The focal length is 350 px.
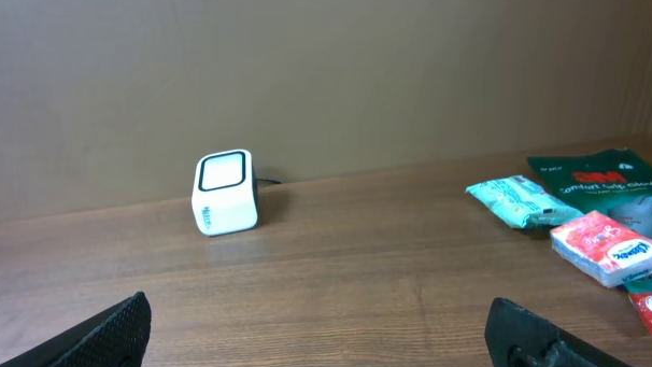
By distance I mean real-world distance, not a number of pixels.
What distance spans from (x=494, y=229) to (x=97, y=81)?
0.638 metres

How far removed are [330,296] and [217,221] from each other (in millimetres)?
219

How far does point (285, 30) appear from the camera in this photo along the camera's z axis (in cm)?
52.7

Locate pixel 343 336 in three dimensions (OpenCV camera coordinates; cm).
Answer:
(1.6, 13.9, 31.6)

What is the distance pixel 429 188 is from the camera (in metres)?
0.538

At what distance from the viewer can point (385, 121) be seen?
1.928 feet

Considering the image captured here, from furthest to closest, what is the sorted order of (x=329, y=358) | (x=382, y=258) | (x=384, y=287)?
(x=382, y=258) → (x=384, y=287) → (x=329, y=358)

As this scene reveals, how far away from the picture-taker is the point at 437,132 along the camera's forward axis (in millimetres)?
596

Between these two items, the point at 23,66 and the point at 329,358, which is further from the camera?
the point at 23,66

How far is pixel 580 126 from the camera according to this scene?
58.8 cm

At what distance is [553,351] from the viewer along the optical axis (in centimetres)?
6.9

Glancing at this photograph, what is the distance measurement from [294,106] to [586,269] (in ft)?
1.447

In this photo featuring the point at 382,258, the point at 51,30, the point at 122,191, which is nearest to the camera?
the point at 382,258

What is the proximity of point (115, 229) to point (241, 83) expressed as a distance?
32.6cm

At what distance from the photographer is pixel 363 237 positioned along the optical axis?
45.3 centimetres

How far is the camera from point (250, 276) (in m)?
0.414

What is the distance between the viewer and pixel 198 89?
0.568 m

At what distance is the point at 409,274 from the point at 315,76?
0.341 metres

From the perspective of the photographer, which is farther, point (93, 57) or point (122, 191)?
point (122, 191)

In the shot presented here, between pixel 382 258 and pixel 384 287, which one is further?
pixel 382 258

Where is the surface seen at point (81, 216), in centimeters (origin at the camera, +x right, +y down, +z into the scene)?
(-47.0, 6.4, 65.4)

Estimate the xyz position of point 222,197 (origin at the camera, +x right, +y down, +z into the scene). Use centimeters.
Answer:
(-14.7, 2.0, 49.0)

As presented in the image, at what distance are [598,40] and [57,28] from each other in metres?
0.823
